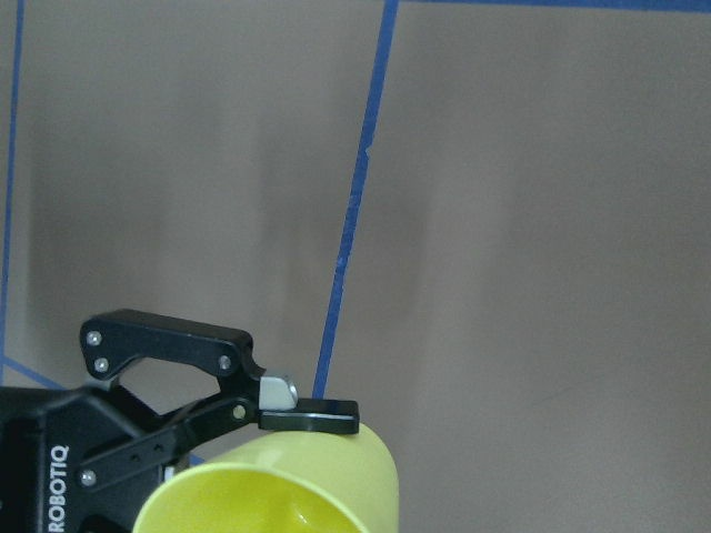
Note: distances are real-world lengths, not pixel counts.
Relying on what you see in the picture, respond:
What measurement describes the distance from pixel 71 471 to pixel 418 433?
0.766 ft

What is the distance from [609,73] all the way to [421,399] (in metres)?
0.235

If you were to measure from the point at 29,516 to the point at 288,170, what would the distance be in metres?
0.270

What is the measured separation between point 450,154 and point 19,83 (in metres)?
0.461

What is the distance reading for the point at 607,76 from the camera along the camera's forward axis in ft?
0.954

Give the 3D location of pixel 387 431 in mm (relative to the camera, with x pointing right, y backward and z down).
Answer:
(23, -374, 122)

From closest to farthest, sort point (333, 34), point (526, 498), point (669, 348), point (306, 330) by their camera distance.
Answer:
point (669, 348)
point (526, 498)
point (333, 34)
point (306, 330)

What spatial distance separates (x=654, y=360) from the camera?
0.293m

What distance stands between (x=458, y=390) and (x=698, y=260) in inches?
6.36

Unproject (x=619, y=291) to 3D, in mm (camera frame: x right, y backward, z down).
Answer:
(153, -298, 16)

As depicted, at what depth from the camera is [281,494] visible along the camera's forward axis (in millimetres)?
211

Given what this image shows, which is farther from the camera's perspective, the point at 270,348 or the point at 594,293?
the point at 270,348

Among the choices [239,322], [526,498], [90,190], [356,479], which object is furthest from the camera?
[90,190]

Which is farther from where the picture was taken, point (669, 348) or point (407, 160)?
point (407, 160)

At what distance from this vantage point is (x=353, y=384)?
382 mm

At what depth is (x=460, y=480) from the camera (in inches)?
13.86

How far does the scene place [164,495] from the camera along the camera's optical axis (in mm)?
164

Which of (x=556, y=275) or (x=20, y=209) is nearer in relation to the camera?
(x=556, y=275)

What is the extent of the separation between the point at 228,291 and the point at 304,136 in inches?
5.67

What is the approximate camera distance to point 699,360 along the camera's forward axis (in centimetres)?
28.4

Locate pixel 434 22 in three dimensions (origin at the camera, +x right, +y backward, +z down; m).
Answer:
(0.051, -0.331, -0.156)

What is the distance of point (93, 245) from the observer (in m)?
0.494

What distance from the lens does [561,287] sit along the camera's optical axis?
0.311m
